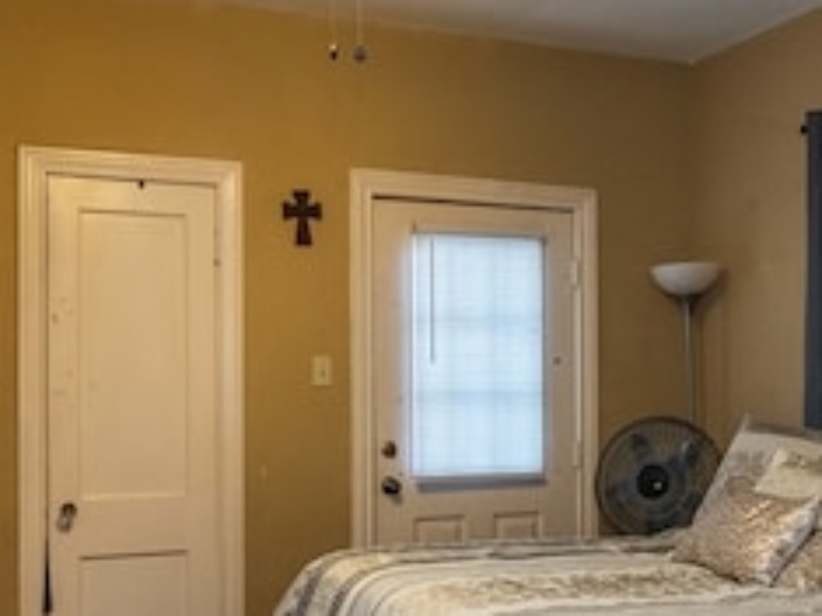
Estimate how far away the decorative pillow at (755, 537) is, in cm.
240.0
